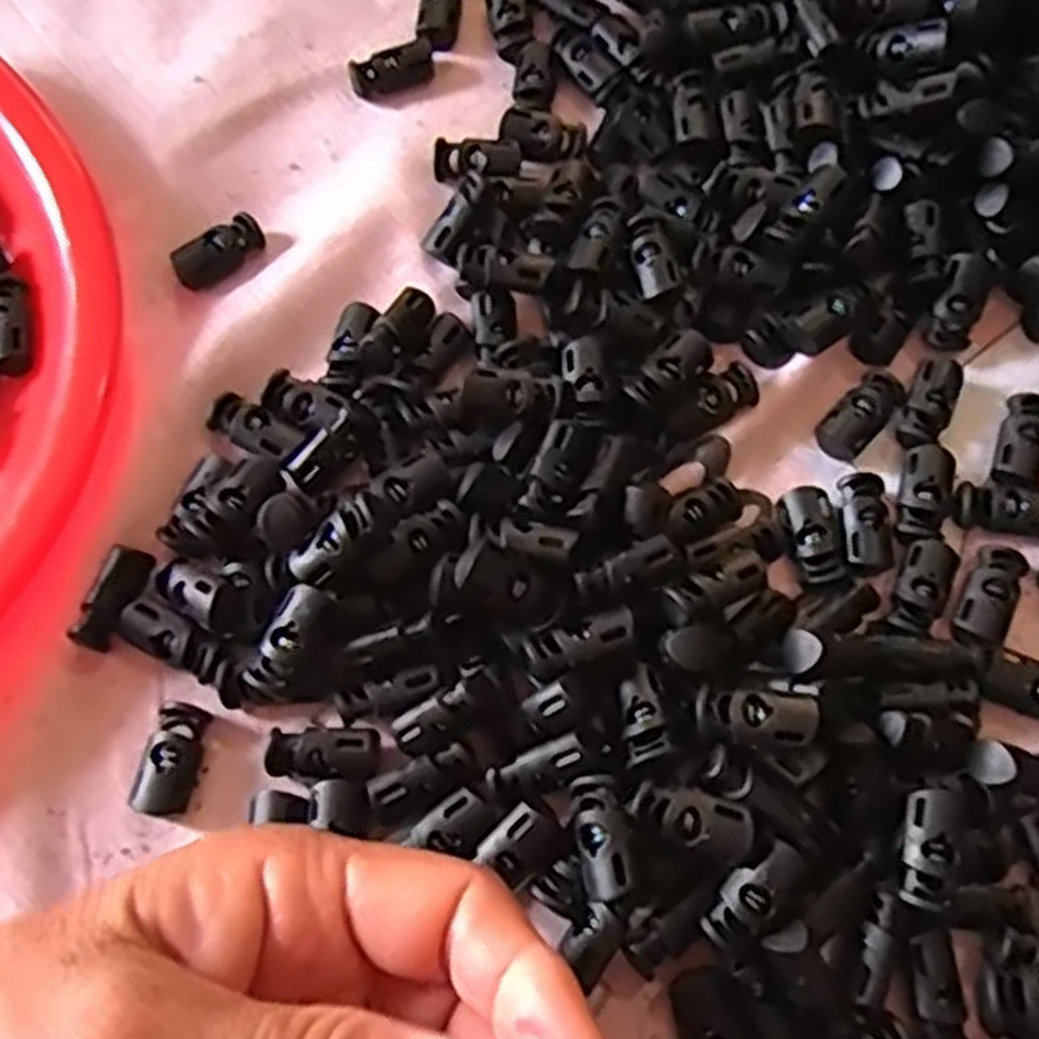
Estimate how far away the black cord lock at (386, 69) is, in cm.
32.2
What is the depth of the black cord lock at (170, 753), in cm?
24.7
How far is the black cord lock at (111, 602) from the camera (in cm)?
25.4
